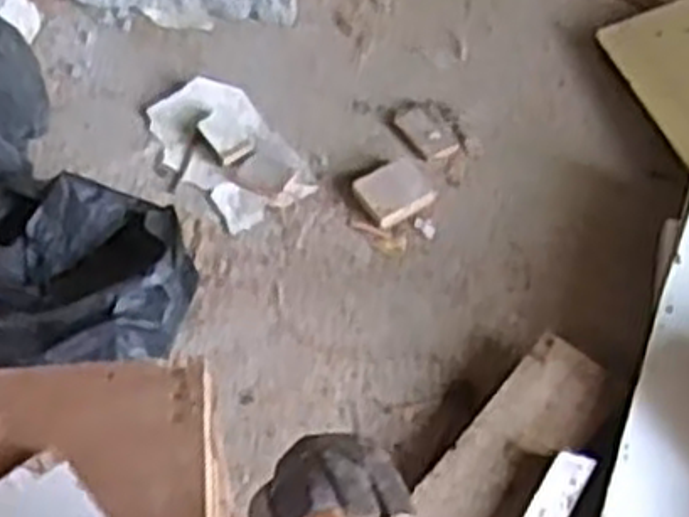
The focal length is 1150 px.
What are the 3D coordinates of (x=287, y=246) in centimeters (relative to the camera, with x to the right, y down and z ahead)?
(-4.5, -0.9, 90.2)

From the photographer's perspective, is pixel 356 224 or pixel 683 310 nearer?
pixel 683 310

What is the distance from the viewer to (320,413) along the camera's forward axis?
0.824m

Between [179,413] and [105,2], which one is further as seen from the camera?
[105,2]

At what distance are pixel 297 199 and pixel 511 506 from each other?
30.5cm

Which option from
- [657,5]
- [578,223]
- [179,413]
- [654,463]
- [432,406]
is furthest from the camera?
[657,5]

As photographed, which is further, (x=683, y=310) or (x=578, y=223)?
(x=578, y=223)

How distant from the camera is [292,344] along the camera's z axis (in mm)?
857

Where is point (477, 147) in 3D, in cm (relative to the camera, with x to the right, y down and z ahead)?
(11.0, -9.2, 95.1)

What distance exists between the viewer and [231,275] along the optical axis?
88.8 cm

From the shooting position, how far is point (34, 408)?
0.587 m

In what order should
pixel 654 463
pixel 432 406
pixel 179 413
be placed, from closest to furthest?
pixel 179 413 → pixel 654 463 → pixel 432 406

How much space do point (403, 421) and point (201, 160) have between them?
280 mm

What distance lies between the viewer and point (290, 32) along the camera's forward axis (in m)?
1.021

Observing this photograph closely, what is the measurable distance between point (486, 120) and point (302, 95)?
15.7cm

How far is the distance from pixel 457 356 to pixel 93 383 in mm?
327

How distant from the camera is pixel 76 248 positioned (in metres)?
0.856

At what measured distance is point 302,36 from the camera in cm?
102.0

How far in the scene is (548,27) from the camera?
3.343 ft

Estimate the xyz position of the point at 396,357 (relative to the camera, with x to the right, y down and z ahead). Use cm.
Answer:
(3.8, 7.3, 84.8)

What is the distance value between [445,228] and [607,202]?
13.0cm

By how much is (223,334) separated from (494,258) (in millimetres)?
218

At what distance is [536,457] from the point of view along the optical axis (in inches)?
30.35
